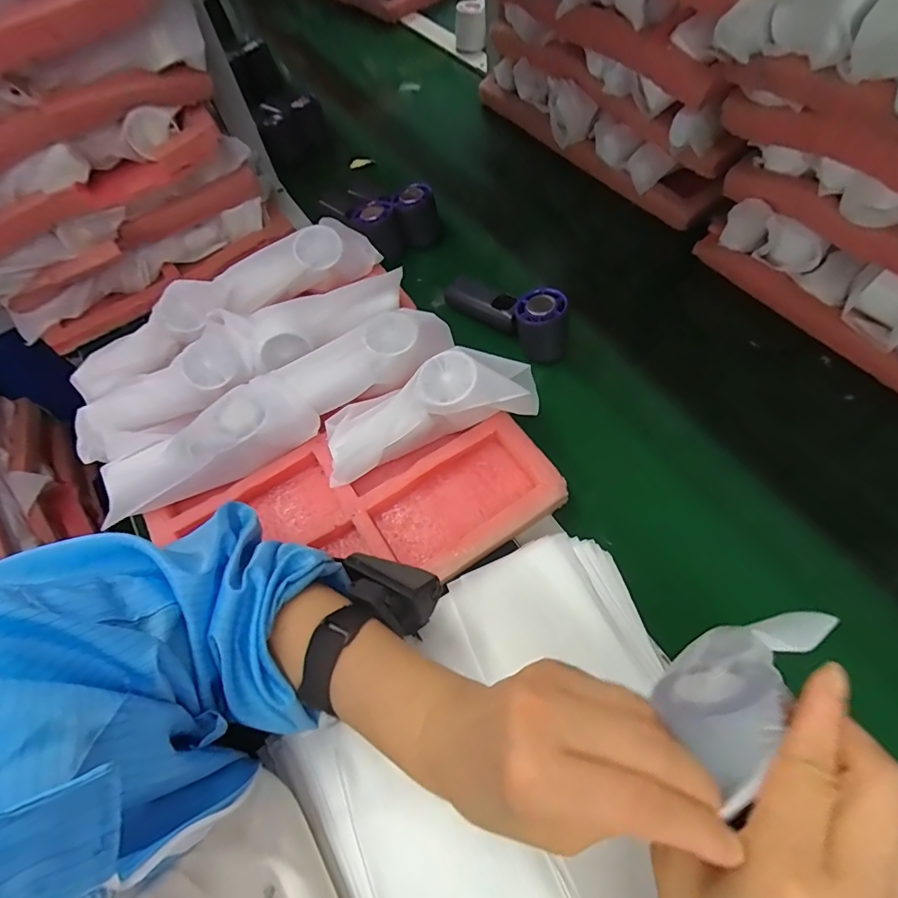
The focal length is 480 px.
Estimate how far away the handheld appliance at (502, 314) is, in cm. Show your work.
Endpoints: (444, 299), (568, 313)
Real span ≈ 13.7 cm
Apparent span = √((568 − 444)² + (313 − 299)²) = 125 px
Distance from the camera = focal length × real span / apparent span = 480 × 13.7 / 125 = 52.6 cm
